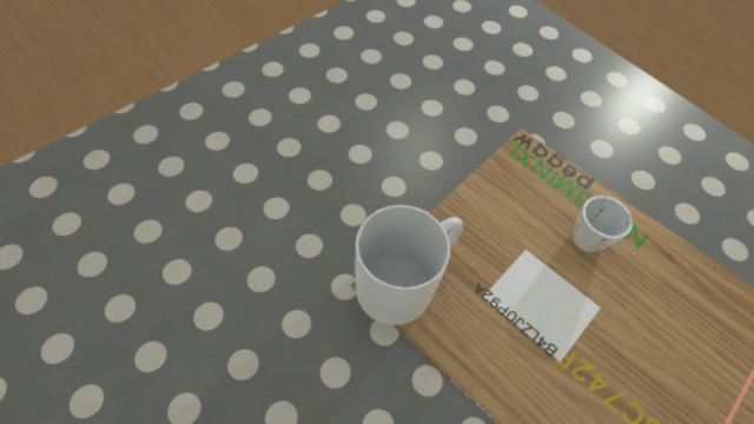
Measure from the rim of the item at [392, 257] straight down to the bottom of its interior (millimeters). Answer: 91 millimetres.
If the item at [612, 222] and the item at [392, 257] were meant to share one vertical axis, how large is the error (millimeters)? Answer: 223 millimetres.
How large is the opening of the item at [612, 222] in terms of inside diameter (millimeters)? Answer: 45 millimetres.
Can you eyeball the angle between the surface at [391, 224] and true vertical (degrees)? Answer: 1°.
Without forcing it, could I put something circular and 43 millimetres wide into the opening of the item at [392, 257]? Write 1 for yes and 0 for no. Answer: 1
